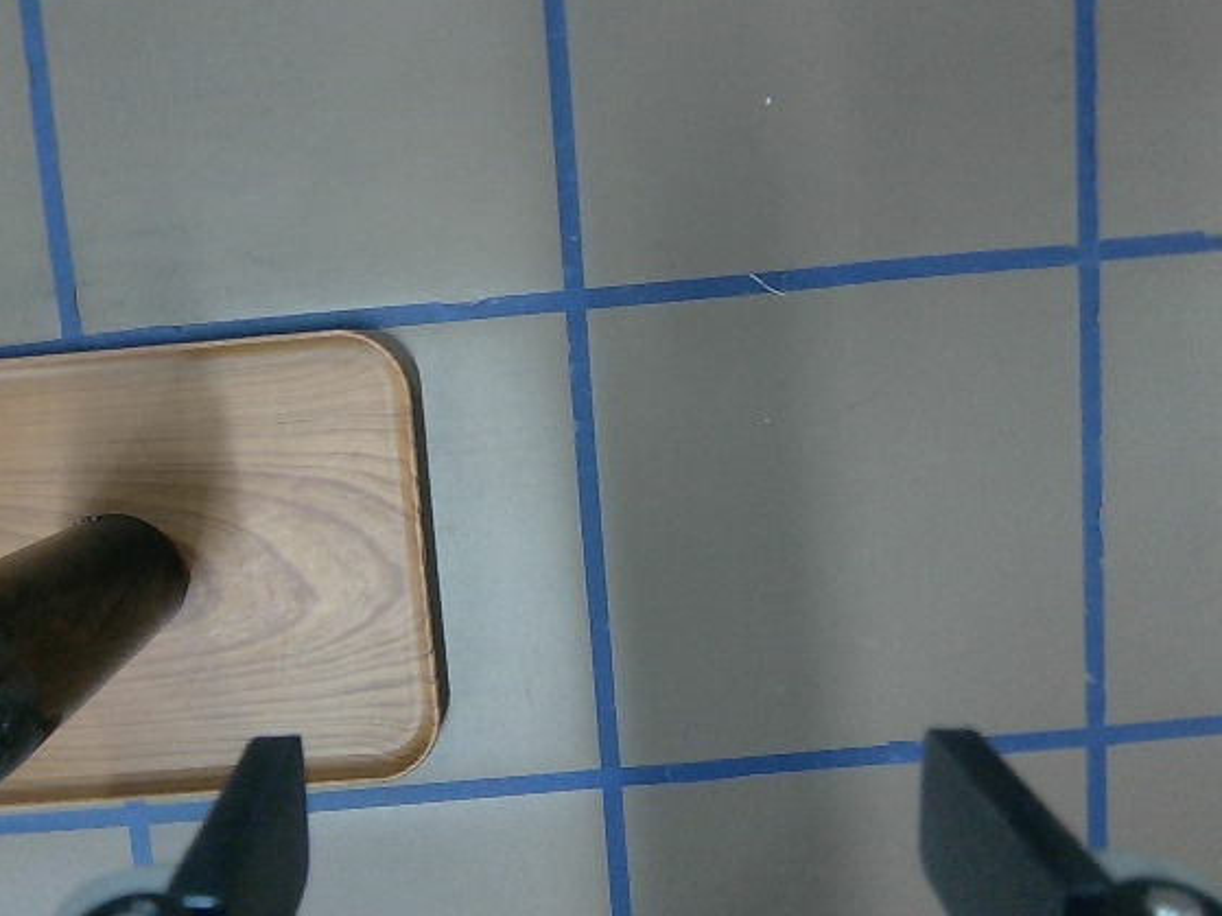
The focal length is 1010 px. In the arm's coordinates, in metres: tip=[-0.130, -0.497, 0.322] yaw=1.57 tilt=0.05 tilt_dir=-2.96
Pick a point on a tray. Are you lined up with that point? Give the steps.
Tray: at (267, 451)
Spot straight below the gripper: (566, 468)
Offset right in the image ~ -0.145 m
Offset up in the image ~ 0.012 m
Image right, in the arm's axes = (cos(yaw), sin(yaw)) = (cos(1.57), sin(1.57)) = (0.001, 1.000)
Image up, in the arm's axes = (-sin(yaw), cos(yaw)) = (-1.000, 0.001)
Move = offset right * image right + offset up * image up = -0.145 * (0.001, 1.000) + 0.012 * (-1.000, 0.001) = (-0.012, -0.145) m
New position = tip + move = (-0.130, -0.497) + (-0.012, -0.145) = (-0.142, -0.642) m
Distance to move = sqrt((-0.012)**2 + (-0.145)**2) = 0.145 m
Lined up (within 0.02 m)? 0.145 >= 0.02, so no
